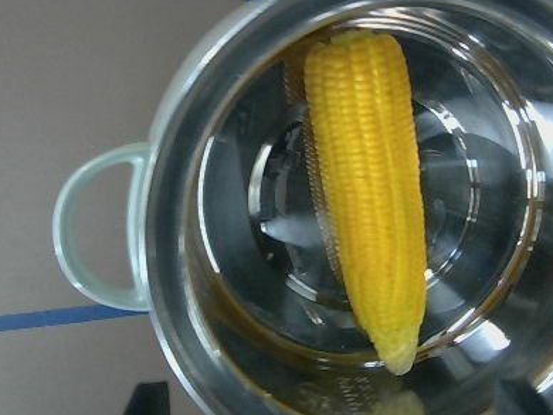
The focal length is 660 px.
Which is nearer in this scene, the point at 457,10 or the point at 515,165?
the point at 457,10

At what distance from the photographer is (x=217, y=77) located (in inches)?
10.31

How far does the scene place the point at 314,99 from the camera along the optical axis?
321mm

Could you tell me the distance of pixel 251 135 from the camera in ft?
1.167

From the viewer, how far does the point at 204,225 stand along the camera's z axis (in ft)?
1.155

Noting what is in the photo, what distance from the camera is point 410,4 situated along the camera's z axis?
0.278 m

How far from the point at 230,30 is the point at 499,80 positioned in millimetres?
162

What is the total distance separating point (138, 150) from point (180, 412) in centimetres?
22.8

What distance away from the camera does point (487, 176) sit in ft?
1.234

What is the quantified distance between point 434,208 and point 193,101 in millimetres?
182

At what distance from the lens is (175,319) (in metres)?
0.281

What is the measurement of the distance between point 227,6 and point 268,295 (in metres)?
0.170

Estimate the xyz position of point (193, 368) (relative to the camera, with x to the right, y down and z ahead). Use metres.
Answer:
(-0.035, 0.069, 0.285)

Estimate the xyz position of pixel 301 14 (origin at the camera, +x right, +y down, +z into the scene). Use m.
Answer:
(0.010, -0.078, 0.262)

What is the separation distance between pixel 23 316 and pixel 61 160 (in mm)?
100

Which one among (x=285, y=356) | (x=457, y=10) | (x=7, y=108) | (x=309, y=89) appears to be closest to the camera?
(x=457, y=10)

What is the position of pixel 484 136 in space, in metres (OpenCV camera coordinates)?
(0.119, -0.041, 0.373)

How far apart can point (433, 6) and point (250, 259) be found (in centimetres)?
17.0

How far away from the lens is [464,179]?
1.254ft

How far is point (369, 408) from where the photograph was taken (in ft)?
1.108

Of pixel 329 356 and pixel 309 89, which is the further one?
pixel 329 356

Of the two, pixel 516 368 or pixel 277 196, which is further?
pixel 277 196

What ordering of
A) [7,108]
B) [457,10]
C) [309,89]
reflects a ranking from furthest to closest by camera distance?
[7,108] → [309,89] → [457,10]
